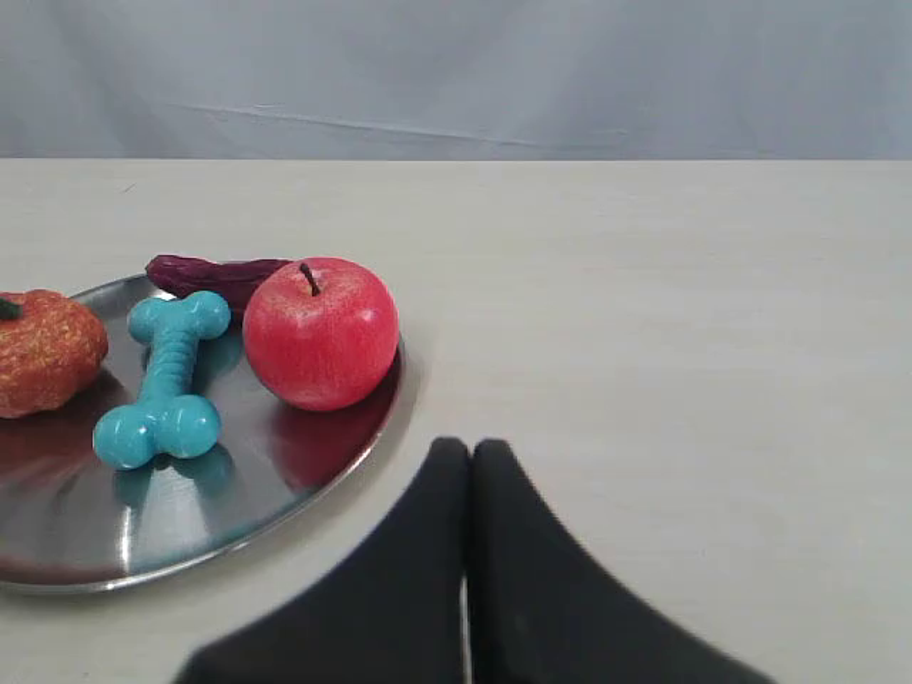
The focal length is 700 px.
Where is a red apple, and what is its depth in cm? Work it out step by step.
Location: (321, 332)
Edges: (244, 334), (398, 334)
Size in the image = 398 - 244 = 154 px
Real size ≈ 8.1 cm
Depth = focal length · real size / size in the image = 700 · 8.1 / 154 = 36.8 cm
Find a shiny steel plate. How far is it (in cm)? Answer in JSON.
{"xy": [185, 519], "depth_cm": 33.1}
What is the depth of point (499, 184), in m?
0.633
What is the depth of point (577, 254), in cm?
52.6
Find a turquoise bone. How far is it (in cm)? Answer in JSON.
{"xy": [164, 384], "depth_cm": 37.8}
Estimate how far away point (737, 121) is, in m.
0.919
